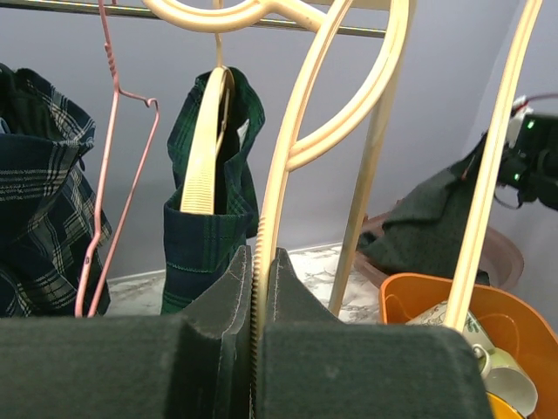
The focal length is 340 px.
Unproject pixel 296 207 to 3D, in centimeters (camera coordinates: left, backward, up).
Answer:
(-4.0, -88.5, 1.7)

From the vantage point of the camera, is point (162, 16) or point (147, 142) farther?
point (147, 142)

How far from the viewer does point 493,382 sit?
525 millimetres

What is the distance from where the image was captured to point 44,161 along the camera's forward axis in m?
0.264

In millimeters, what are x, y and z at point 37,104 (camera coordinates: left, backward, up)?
(298, -414, 134)

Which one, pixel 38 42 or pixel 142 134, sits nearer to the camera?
pixel 38 42

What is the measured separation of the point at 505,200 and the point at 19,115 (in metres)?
1.035

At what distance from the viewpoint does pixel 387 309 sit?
644 mm

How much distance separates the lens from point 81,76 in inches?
22.98

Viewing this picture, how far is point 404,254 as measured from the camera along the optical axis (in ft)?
2.448

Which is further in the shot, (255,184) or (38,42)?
(255,184)

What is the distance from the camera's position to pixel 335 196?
912mm

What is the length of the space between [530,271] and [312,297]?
97.9 cm

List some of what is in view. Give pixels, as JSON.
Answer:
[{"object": "big cream hanger", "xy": [268, 218]}]

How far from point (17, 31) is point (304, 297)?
673mm

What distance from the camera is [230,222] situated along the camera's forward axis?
23.7cm

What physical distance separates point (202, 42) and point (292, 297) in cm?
64.1

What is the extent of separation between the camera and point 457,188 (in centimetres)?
69.1
